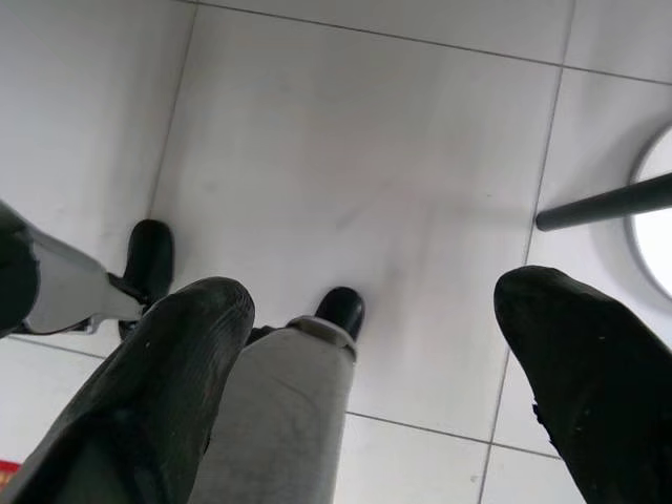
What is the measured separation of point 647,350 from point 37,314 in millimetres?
388

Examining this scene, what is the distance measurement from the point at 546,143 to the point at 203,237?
20.58 inches

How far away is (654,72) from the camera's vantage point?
0.608 metres

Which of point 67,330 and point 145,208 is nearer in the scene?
point 67,330

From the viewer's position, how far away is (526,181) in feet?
2.029

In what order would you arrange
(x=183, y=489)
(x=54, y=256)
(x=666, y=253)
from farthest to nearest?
1. (x=666, y=253)
2. (x=54, y=256)
3. (x=183, y=489)

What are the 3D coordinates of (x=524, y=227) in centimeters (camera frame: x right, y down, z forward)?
(27.4, -2.9, 61.3)

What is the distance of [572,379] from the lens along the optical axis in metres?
0.071

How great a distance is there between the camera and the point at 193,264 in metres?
0.626

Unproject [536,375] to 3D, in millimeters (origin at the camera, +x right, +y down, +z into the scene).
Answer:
(39, 25, 83)

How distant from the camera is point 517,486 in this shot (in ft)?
2.001

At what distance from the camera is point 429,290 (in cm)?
61.6

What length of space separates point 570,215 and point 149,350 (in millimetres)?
557

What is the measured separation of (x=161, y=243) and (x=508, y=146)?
1.702ft

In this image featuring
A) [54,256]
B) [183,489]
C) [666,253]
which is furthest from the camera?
[666,253]

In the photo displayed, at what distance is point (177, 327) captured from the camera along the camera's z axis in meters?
0.072

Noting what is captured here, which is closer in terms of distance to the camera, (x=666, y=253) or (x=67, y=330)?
(x=67, y=330)

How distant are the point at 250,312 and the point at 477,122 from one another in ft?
1.985

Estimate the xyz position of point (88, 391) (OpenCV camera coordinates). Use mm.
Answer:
(-35, 21, 61)

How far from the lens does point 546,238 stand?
24.23 inches

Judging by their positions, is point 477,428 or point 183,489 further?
point 477,428

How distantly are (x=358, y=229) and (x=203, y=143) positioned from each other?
0.868ft

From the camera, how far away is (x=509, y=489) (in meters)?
0.610
